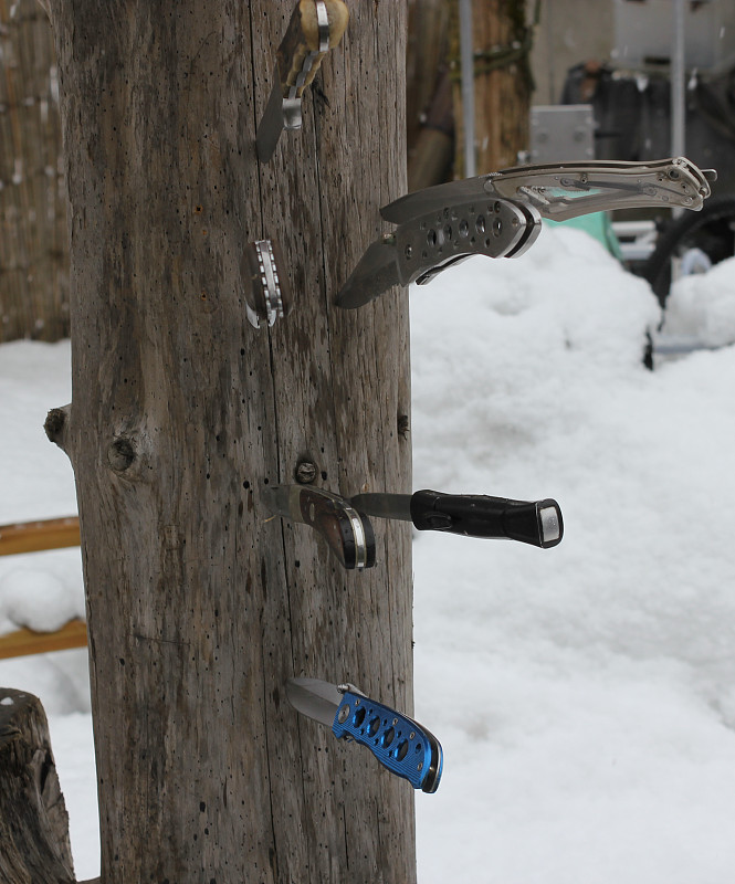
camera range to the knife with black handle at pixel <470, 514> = 102.7 centimetres.
